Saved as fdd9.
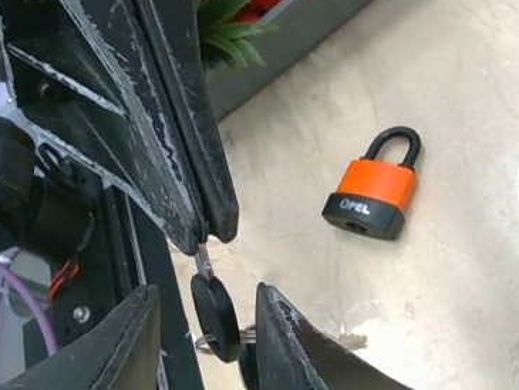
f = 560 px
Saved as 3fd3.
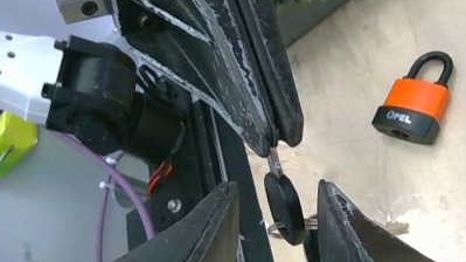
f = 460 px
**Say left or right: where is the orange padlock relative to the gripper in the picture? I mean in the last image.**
right

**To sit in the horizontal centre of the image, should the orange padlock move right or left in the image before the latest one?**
left

